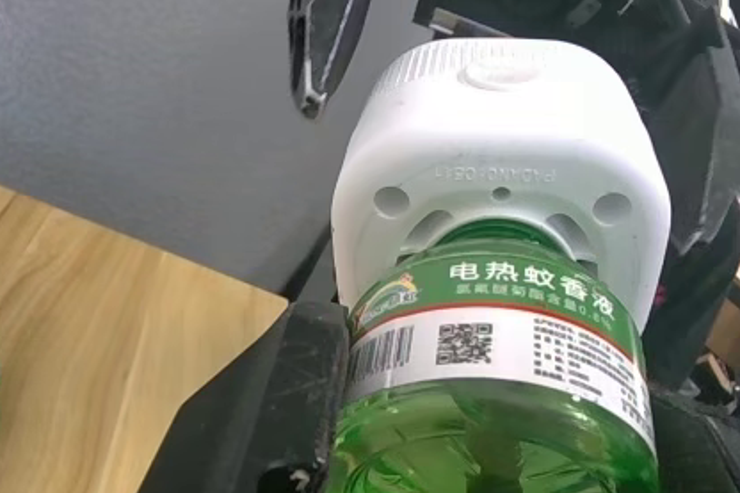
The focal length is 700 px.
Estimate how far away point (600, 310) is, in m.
0.083
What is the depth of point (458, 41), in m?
0.113
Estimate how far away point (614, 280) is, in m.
0.105
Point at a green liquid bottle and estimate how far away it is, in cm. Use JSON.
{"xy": [493, 445], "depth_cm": 7.5}
